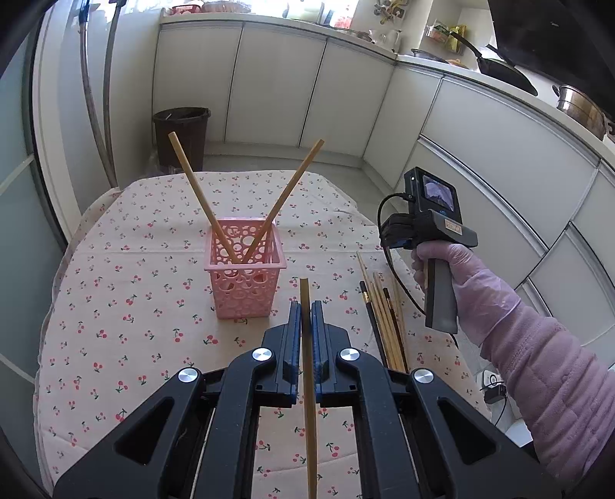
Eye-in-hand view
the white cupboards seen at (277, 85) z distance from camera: 93.9 centimetres.
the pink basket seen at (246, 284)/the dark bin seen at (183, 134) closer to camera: The pink basket.
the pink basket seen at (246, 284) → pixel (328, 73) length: 117.4 centimetres.
